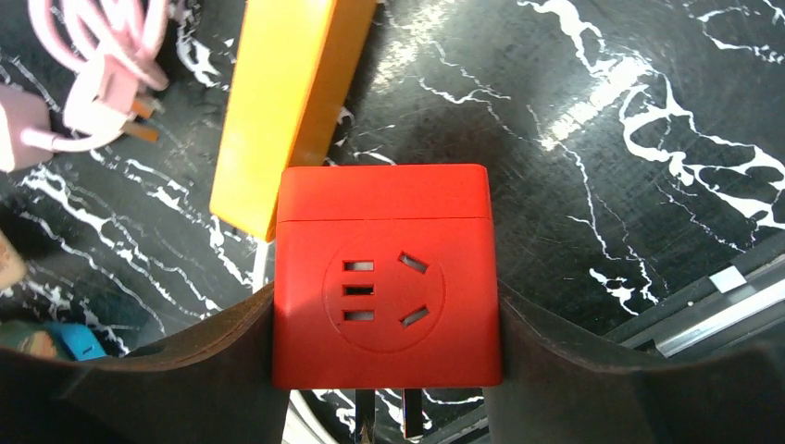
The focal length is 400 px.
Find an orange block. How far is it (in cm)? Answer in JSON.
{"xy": [287, 102], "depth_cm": 15.7}
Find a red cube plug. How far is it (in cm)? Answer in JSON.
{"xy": [384, 277], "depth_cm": 10.5}
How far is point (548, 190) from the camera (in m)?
0.196
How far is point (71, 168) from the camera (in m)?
0.262
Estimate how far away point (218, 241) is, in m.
0.257
